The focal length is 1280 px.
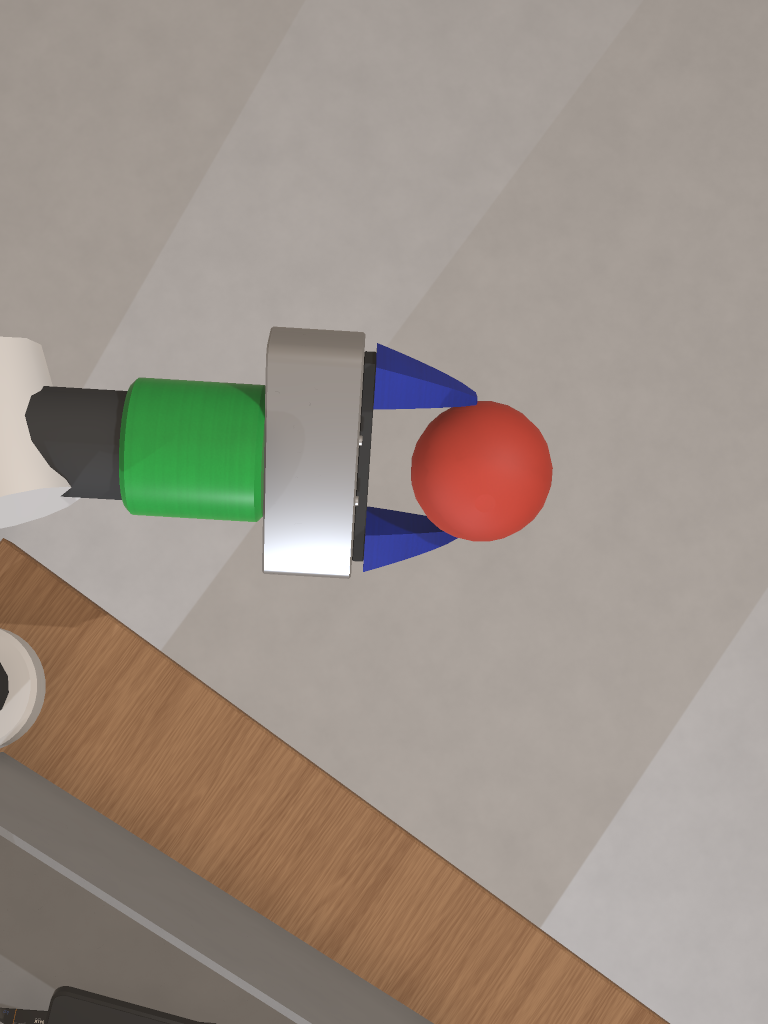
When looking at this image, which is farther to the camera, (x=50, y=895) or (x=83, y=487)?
(x=50, y=895)

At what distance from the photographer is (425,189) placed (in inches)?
70.80

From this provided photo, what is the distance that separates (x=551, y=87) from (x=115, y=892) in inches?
55.42

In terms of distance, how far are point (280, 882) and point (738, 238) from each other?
1212 mm

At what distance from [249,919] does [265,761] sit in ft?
0.389

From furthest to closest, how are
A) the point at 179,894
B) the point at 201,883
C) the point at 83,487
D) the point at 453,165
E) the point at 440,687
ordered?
1. the point at 453,165
2. the point at 440,687
3. the point at 201,883
4. the point at 179,894
5. the point at 83,487

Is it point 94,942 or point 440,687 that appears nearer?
point 94,942

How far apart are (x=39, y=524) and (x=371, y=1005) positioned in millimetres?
997

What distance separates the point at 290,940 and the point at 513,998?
175mm

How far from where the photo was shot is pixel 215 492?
61.8 centimetres

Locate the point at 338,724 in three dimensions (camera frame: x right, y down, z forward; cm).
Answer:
(-6.0, 28.0, 168.3)

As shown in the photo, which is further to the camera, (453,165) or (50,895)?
(453,165)

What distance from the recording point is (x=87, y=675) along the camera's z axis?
3.241 ft

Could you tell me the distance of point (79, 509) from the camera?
171.7 centimetres

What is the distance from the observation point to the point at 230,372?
1.751 meters

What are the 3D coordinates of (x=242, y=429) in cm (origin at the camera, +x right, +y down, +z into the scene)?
(-6.8, -4.0, 61.2)

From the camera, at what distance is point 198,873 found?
967 millimetres

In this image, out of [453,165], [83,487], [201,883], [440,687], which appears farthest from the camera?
[453,165]

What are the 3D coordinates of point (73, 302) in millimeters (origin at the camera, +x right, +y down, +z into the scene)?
(-428, -289, 1761)

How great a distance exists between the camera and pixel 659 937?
165.2 cm

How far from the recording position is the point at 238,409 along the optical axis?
61.7 centimetres

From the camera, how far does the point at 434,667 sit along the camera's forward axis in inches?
66.82

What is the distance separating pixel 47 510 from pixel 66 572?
107.6 cm
